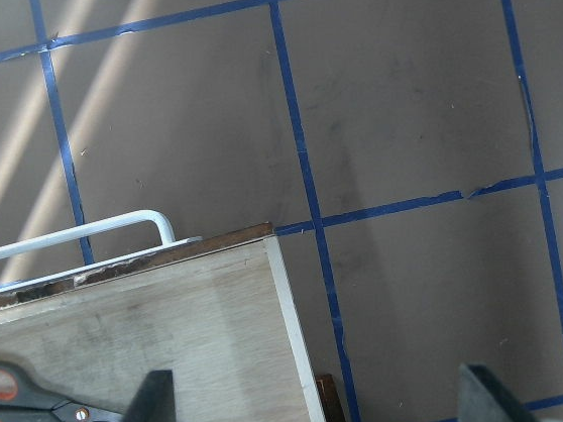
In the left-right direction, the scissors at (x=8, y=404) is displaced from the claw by 22.7 centimeters to the left.
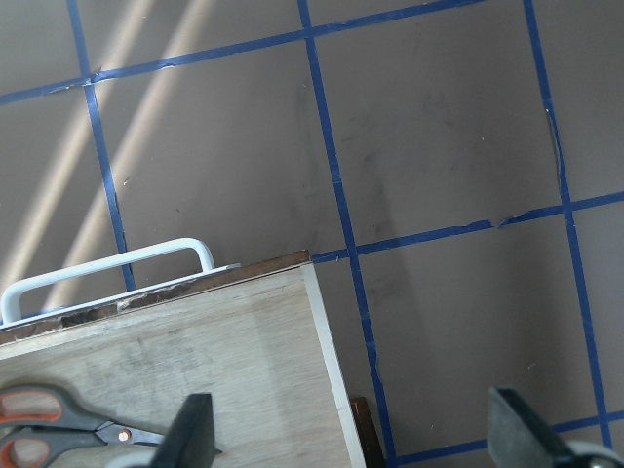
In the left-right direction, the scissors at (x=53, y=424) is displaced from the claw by 22.7 centimeters to the left.
